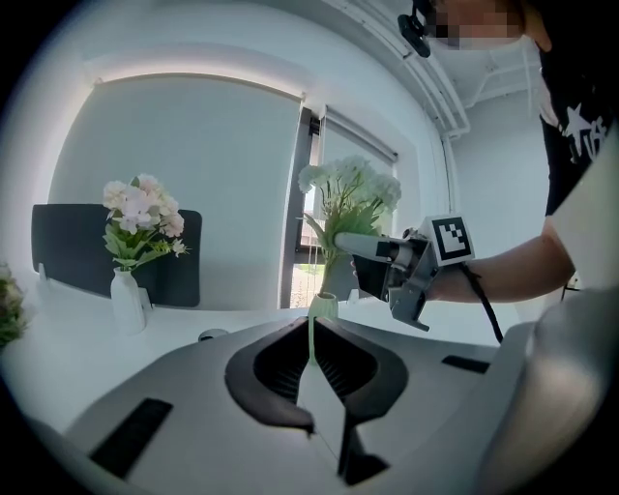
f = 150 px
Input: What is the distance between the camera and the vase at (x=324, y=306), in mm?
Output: 212 mm
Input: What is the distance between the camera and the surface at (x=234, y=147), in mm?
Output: 456 mm
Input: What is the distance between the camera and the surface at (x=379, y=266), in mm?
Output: 206 mm
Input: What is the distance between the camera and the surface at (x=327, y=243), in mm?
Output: 196 mm
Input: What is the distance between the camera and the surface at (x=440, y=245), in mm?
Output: 127 mm
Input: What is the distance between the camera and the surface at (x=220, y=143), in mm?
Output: 430 mm
